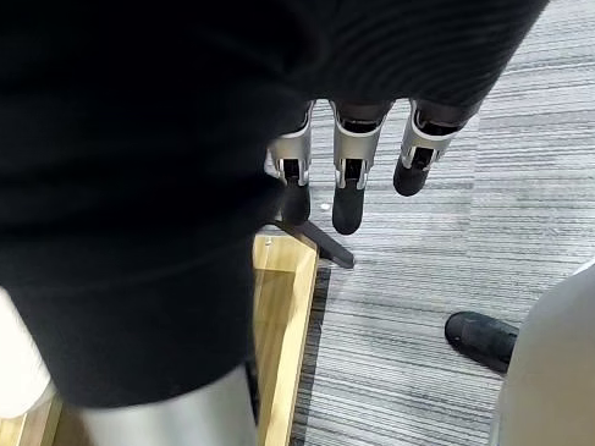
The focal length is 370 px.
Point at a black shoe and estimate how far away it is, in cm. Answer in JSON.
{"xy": [484, 337], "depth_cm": 50.7}
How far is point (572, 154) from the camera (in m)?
0.54
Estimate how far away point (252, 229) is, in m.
0.05
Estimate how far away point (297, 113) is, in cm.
6.4
